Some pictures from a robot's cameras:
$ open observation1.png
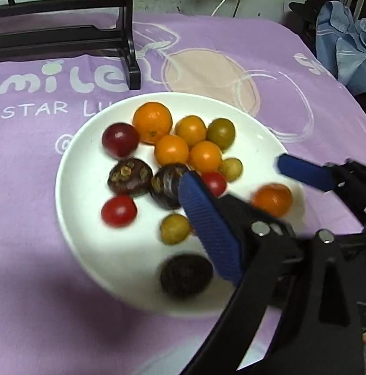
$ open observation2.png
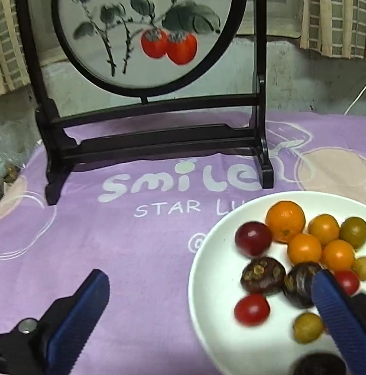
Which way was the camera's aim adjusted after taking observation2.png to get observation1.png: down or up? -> down
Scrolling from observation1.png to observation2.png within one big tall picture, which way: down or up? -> up
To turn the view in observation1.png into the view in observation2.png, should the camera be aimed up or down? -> up
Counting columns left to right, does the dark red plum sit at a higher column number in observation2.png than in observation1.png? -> yes
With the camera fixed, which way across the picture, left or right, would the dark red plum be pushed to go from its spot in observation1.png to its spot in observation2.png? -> right
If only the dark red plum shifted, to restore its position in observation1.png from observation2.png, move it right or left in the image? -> left
